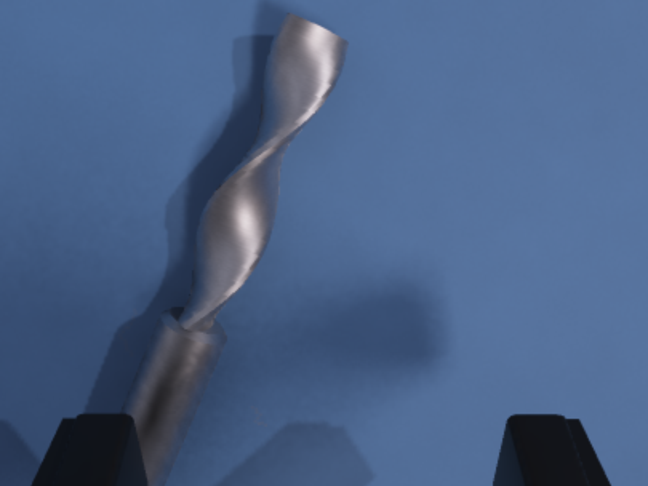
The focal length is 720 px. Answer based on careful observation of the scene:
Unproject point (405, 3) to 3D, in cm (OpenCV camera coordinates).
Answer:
(1.4, -4.2, 12.5)

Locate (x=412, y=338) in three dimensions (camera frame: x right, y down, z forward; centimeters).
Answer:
(1.7, 1.8, 14.0)

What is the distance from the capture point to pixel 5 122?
0.123 m

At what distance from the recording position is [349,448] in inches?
5.69

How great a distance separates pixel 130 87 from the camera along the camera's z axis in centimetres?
12.4

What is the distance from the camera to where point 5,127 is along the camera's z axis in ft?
0.404

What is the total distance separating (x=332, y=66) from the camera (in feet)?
0.388

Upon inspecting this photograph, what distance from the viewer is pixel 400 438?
0.145 meters

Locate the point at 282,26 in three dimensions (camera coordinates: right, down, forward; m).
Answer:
(-0.007, -0.035, 0.116)

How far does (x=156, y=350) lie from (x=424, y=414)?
2.16 inches

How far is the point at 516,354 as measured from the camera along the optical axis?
14.3cm

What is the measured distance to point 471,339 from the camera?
0.465 ft

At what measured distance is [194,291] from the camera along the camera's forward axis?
0.411 ft
